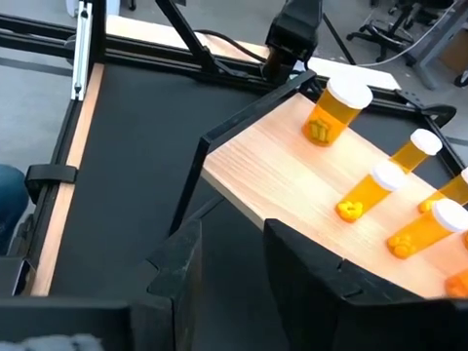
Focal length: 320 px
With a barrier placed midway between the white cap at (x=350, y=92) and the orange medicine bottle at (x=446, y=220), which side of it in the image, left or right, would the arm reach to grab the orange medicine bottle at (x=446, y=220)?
right
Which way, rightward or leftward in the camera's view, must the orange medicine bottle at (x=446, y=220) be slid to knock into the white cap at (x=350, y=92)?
leftward
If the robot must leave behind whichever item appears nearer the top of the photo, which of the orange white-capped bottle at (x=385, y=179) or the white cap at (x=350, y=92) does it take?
the orange white-capped bottle
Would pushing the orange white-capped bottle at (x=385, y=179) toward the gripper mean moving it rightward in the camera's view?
no
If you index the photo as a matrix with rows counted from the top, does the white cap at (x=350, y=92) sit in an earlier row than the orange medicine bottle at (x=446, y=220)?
yes
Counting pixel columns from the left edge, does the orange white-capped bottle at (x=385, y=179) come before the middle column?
no
